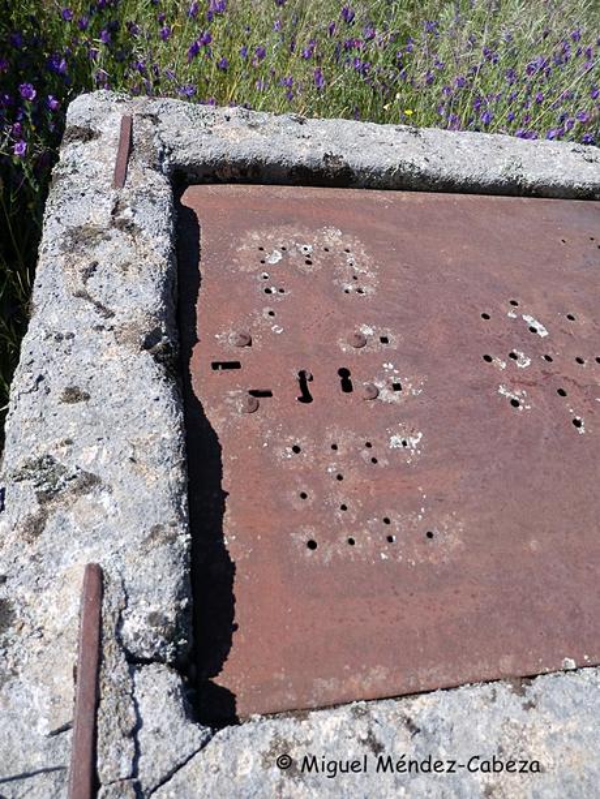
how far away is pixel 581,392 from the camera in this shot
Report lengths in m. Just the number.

1.80

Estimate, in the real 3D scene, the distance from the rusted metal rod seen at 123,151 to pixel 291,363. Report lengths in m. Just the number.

0.53

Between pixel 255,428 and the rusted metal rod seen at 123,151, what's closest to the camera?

pixel 255,428

